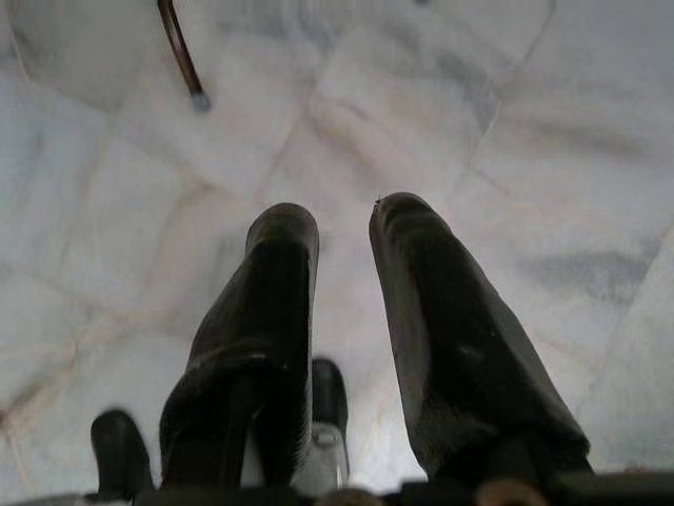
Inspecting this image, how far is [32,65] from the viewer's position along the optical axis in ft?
2.33

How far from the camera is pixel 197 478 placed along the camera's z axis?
0.07 meters

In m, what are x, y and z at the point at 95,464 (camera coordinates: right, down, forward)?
(-0.365, 0.328, 0.637)

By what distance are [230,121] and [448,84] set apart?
1.157 feet

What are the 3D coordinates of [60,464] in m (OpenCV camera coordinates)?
(-0.419, 0.329, 0.640)

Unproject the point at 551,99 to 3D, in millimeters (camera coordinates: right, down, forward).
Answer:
(343, -236, 670)

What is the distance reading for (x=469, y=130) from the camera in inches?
26.20

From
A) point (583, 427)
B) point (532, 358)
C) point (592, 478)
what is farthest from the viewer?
point (583, 427)

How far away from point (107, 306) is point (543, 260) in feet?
2.24

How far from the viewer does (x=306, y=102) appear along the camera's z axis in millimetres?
675

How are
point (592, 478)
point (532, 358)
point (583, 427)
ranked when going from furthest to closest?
point (583, 427) > point (532, 358) > point (592, 478)

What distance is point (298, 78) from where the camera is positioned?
67.9cm

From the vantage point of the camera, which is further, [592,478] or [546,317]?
[546,317]

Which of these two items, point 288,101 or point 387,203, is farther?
point 288,101

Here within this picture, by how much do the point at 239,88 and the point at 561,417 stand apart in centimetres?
69.5

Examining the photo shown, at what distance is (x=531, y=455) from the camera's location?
0.235ft

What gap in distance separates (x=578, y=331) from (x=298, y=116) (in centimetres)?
55.1

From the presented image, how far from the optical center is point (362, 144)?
2.187 ft

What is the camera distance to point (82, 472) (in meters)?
0.64

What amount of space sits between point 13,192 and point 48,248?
0.364ft

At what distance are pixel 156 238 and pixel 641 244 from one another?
759 millimetres

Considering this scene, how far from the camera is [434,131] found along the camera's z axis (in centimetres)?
66.6
